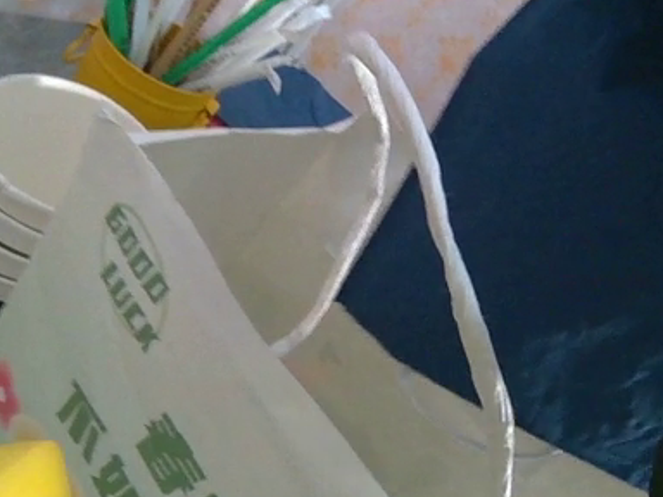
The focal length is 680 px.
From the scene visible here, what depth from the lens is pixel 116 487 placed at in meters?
0.183

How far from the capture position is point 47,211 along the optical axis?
0.269 m

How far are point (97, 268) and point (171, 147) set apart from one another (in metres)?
0.037

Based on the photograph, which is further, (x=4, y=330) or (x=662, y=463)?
(x=4, y=330)

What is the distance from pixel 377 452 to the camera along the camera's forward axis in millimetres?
271

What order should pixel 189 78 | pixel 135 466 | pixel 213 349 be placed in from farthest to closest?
pixel 189 78, pixel 135 466, pixel 213 349

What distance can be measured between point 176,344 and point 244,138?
0.069 m

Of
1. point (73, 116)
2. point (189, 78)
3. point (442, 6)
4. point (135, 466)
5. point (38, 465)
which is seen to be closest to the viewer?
point (38, 465)

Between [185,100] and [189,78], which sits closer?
[185,100]

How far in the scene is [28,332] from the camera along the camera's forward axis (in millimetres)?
205

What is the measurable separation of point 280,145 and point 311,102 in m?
0.481

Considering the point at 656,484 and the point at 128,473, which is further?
the point at 128,473

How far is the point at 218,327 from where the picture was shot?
0.491 ft

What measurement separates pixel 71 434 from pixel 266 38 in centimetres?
34.6

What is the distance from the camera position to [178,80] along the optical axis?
1.649 ft

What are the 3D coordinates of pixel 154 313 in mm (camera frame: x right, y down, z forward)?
(-42, 15, 163)

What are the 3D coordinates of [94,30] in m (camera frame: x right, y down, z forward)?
(-0.169, -0.156, 0.480)

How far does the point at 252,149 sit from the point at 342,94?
0.694 meters

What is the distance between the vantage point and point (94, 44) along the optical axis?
1.522 ft

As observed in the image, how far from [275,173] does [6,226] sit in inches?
4.91

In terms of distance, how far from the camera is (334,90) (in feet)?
2.903

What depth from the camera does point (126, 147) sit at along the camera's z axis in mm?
162

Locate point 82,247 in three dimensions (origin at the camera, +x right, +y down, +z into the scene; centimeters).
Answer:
(-6.6, 0.0, 18.0)
